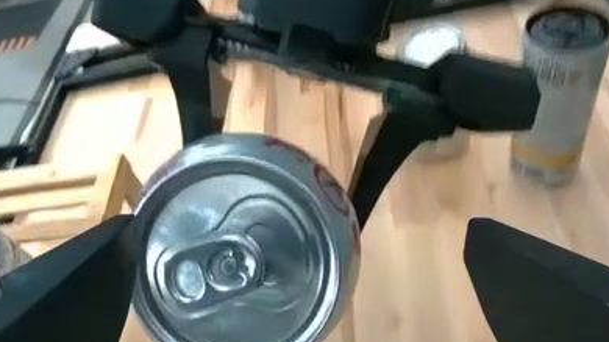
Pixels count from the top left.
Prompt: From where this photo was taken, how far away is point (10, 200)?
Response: 0.360 m

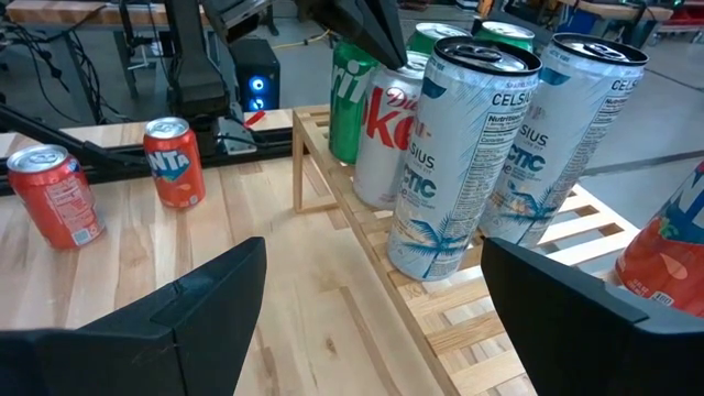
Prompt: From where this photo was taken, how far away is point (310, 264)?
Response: 0.474 m

